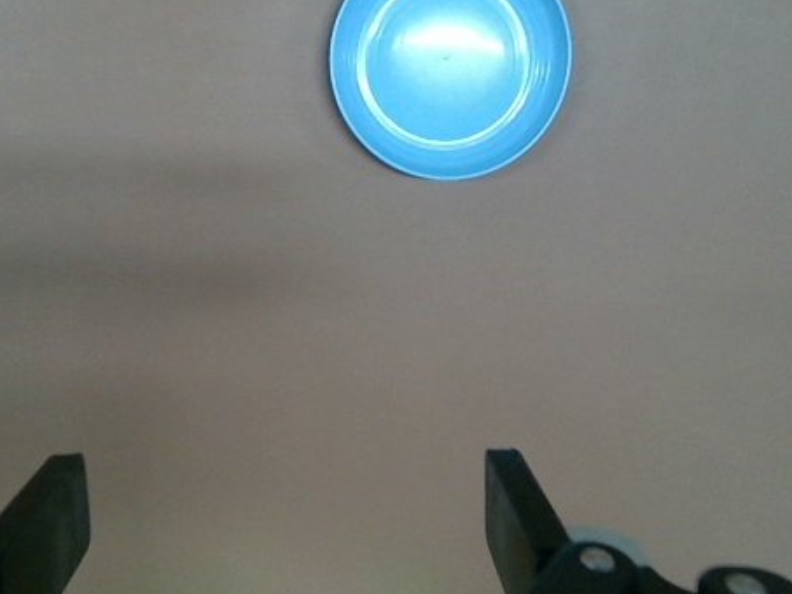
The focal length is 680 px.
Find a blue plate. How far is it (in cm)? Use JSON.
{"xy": [451, 53], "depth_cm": 56.9}
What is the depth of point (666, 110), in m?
0.581
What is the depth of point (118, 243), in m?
0.605
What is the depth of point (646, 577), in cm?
10.3
